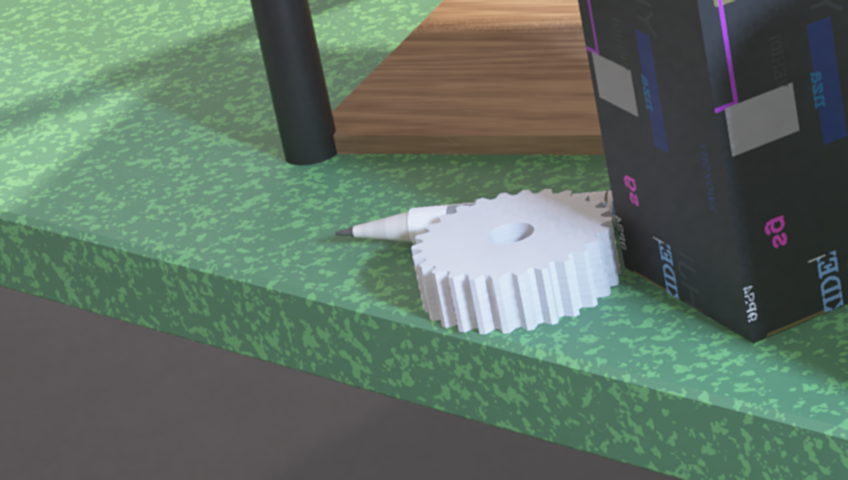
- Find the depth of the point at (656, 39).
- 33.4 inches.
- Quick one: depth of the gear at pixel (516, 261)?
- 35.2 inches.
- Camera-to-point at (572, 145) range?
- 39.2 inches.
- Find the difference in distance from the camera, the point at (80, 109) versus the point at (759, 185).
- 10.4 inches.
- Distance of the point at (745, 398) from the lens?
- 32.8 inches.
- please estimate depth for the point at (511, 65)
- 41.6 inches.
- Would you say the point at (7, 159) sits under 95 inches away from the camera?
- Yes.
